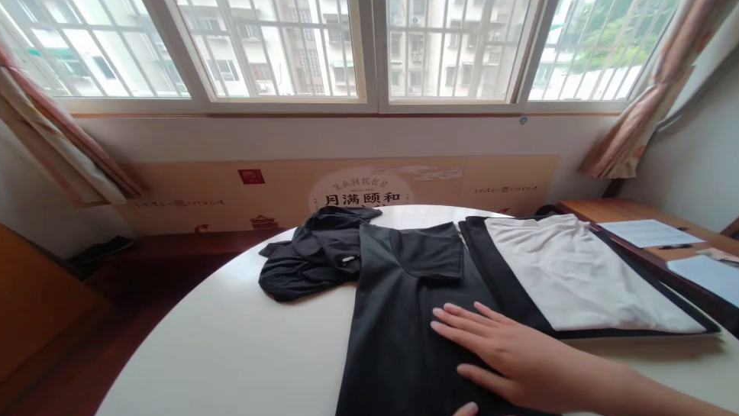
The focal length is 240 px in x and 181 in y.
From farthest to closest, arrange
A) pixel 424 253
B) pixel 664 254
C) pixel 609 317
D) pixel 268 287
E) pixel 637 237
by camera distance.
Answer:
pixel 637 237
pixel 664 254
pixel 424 253
pixel 268 287
pixel 609 317

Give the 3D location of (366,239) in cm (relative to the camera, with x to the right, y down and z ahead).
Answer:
(-0.5, 8.8, 51.5)

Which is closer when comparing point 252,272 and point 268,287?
point 268,287

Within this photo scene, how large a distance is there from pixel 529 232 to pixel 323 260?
418mm

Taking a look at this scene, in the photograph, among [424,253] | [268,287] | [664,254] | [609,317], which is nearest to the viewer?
[609,317]

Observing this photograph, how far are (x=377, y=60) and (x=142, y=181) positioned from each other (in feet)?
4.261

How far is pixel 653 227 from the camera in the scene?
0.927 meters

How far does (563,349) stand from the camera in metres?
0.213

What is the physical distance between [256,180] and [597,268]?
142.6cm

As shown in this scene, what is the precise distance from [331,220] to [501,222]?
0.395 m

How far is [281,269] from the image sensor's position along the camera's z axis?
45.6 centimetres

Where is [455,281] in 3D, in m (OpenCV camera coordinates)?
(0.144, 0.165, 0.389)

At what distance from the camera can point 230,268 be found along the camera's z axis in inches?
19.63

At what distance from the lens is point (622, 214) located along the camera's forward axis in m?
1.064

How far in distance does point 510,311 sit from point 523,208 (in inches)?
58.05

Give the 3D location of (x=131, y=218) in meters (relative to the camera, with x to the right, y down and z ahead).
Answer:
(-1.245, 0.075, 1.466)

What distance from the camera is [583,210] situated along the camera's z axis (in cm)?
114.6

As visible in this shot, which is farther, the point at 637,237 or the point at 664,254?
the point at 637,237

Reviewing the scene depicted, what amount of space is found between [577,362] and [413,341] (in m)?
0.174

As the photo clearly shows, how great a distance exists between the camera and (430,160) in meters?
1.317

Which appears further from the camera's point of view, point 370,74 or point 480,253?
point 370,74

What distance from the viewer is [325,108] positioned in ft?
3.867

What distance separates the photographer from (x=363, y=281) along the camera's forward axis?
40.5 cm
